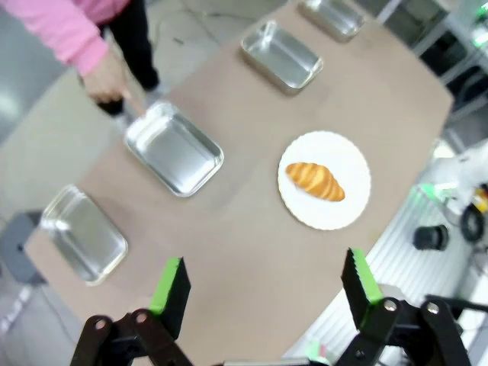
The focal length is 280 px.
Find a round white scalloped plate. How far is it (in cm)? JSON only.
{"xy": [324, 148], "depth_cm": 61.0}
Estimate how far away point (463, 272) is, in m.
0.80
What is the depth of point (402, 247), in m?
0.77
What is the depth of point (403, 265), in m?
0.76
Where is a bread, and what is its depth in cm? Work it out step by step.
Pixel: (314, 178)
Edges: (309, 192), (325, 167)
Apparent size = √((325 − 309)² + (192 − 167)²) = 30 px
True size ≈ 6.3 cm
Depth = focal length × true size ÷ apparent size = 280 × 6.3 ÷ 30 = 58.8 cm
